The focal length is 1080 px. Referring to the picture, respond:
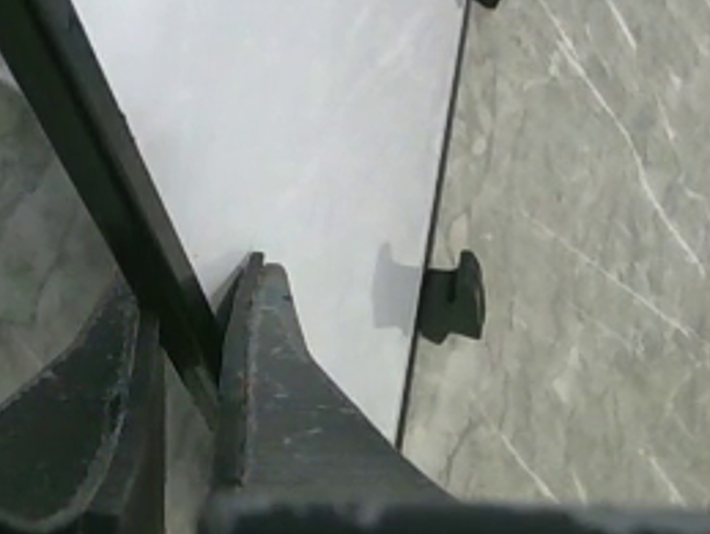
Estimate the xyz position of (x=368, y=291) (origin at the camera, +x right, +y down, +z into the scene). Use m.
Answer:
(0.003, 0.005, 0.254)

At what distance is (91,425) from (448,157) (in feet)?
0.997

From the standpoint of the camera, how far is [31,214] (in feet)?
0.929

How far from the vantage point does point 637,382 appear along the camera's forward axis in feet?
1.326

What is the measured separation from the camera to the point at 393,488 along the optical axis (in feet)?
0.262

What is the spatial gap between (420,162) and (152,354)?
213 millimetres

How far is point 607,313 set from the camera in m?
0.407

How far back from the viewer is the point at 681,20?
511 mm

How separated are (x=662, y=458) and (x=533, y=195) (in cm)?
10.3

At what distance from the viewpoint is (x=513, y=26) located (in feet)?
1.425

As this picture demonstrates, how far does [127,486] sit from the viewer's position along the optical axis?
0.084 m

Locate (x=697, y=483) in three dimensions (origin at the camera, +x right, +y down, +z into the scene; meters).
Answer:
(0.122, 0.076, 0.405)

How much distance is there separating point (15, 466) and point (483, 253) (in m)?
0.308

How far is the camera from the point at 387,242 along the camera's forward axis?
274 millimetres

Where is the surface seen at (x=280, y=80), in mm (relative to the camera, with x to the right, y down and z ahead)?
(-11, -29, 163)

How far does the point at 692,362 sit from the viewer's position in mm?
426

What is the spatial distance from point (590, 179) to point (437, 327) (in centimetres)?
12.5
